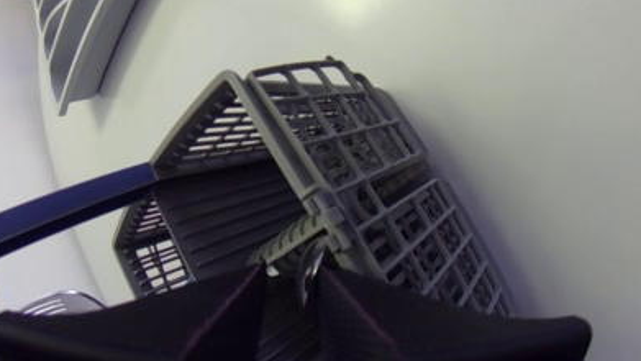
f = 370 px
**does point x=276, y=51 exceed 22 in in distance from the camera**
No

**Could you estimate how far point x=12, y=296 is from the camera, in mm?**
448 mm

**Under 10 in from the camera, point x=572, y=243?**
Yes

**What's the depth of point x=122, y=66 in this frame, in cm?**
37.4 cm

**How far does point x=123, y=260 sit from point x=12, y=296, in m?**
0.501 m

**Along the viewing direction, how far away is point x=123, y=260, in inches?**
7.6 in

